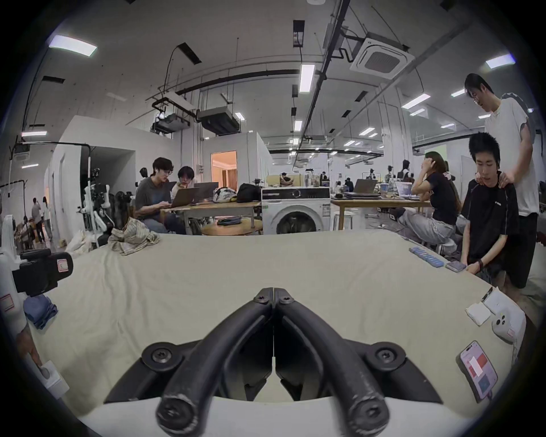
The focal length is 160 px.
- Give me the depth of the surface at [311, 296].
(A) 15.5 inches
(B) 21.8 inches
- (A) 15.5 inches
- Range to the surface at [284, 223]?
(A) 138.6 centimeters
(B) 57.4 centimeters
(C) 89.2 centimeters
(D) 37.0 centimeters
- (A) 138.6 centimeters
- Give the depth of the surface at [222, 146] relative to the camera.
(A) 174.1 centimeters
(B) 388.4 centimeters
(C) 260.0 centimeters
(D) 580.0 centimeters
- (D) 580.0 centimeters
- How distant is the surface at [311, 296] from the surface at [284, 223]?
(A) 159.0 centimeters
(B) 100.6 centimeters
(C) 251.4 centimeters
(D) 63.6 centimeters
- (B) 100.6 centimeters
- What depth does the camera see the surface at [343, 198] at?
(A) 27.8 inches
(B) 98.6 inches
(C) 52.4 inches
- (C) 52.4 inches
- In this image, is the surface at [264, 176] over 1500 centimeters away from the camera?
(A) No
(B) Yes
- (A) No
